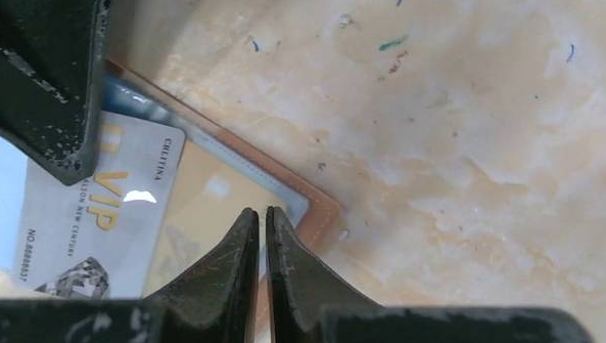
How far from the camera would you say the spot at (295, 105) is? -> 17.2 centimeters
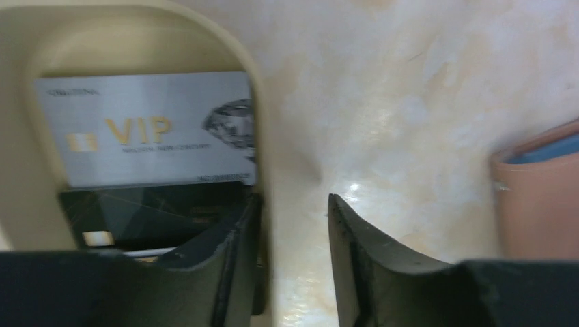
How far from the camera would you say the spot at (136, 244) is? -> 15.1 centimeters
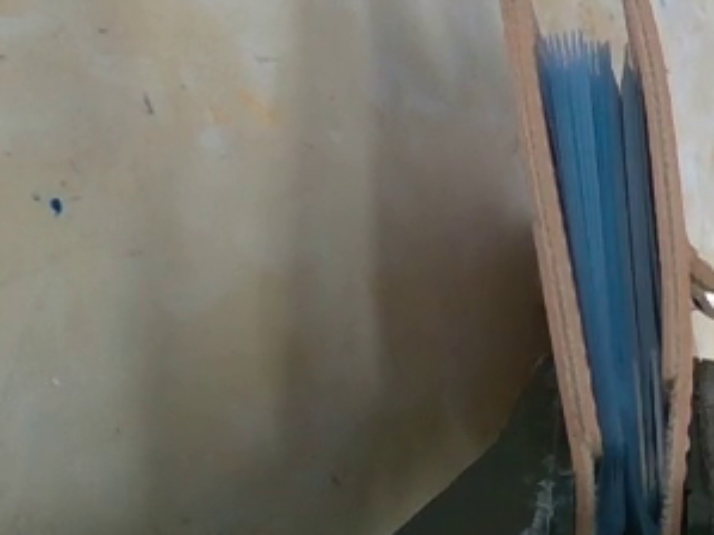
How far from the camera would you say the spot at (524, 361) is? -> 17.0 centimeters
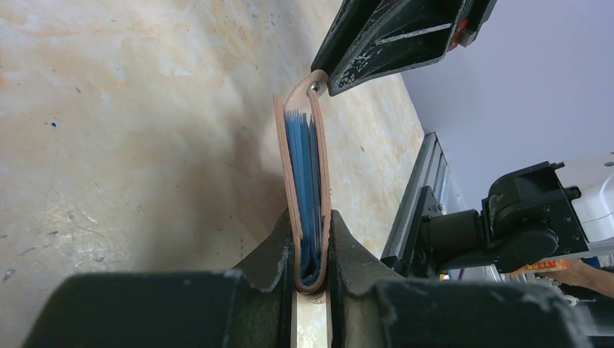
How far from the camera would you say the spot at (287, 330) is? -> 7.2 centimeters
